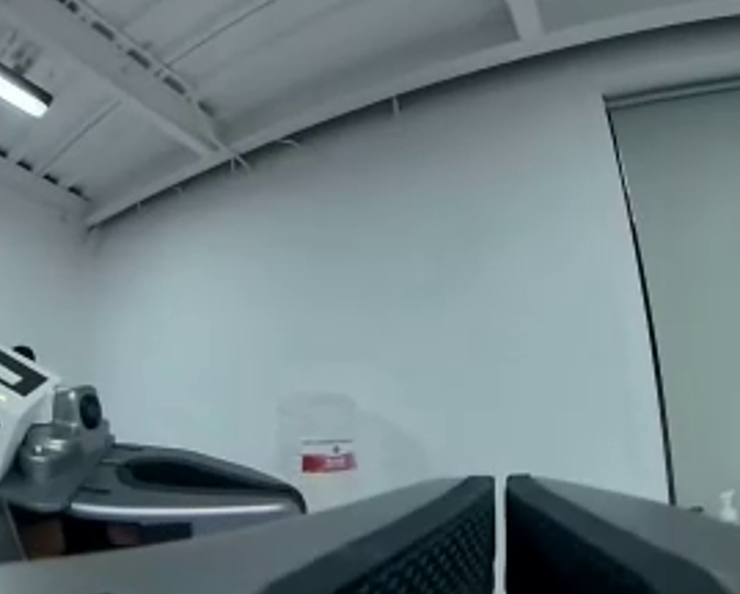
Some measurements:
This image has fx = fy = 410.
Of the spot at pixel (262, 449) and the spot at pixel (647, 89), the one farther from the camera is the spot at pixel (262, 449).
Measured from the camera, the spot at pixel (680, 383) is 1.1 metres away.
In camera coordinates, the spot at pixel (149, 380) has a depth of 2.4 metres.
Measured in 3D, the distance from the spot at pixel (647, 89) to the spot at pixel (680, 383) is 1.2 metres.
The camera sees the spot at pixel (281, 444) at a depth of 1.4 metres.
